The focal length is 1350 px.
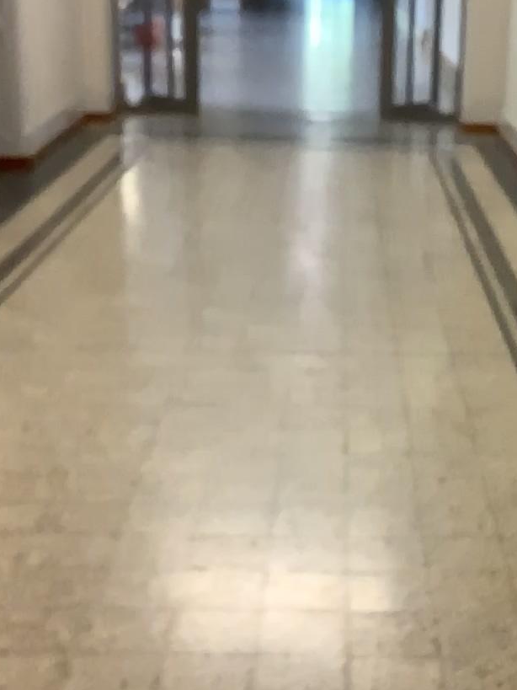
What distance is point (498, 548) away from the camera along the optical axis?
3.48 metres

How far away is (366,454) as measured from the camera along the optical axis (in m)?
4.11

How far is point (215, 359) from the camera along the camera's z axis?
4.97m

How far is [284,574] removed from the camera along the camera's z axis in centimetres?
336

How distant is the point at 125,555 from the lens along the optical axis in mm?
3462
